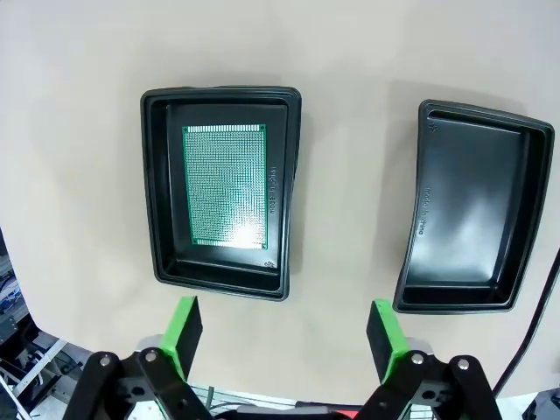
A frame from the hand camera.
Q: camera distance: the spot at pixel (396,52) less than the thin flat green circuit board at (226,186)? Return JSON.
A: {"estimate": true}
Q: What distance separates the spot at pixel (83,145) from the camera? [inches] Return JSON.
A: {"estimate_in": 11.9}
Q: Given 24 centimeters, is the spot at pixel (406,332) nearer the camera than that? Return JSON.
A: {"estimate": false}
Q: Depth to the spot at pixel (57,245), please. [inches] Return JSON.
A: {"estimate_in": 14.3}
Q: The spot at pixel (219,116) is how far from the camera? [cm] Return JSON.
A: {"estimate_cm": 27.0}
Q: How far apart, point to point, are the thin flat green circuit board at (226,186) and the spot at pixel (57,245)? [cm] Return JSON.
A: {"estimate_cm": 28.2}
